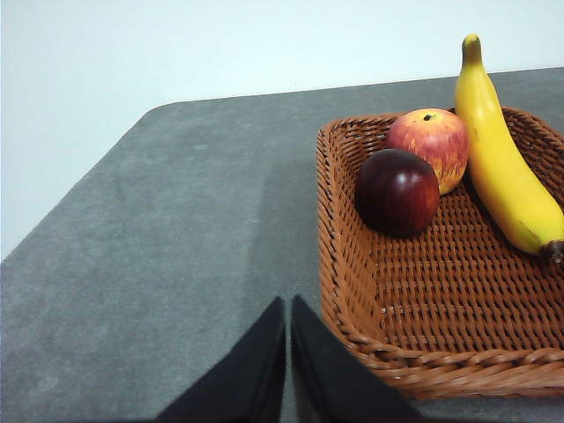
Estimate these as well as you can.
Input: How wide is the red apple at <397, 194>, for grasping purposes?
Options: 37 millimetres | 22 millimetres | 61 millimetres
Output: 61 millimetres
